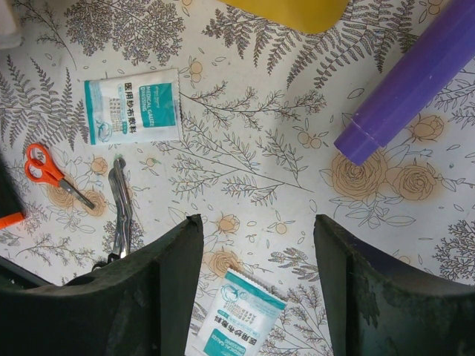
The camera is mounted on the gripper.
required lateral move for the white-and-teal dressing packet at (133, 101): left
required lateral move for the purple tube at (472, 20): right
forward reach from the fingertips to the purple tube: 105 mm
the white-and-teal dressing packet at (133, 101) forward distance from tips along the gripper's pointing direction: 153 mm
